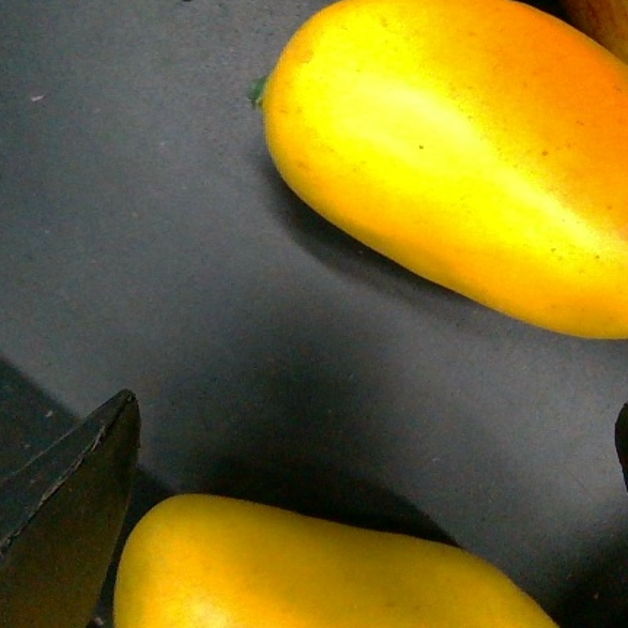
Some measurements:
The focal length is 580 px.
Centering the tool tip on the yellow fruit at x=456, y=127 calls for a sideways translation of 1.5 cm right.
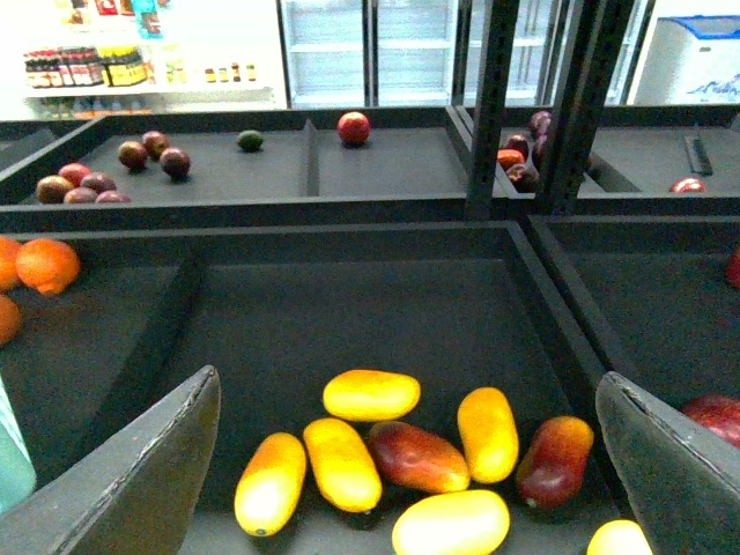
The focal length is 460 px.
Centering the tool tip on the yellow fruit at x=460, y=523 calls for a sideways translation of 7.9 cm right.
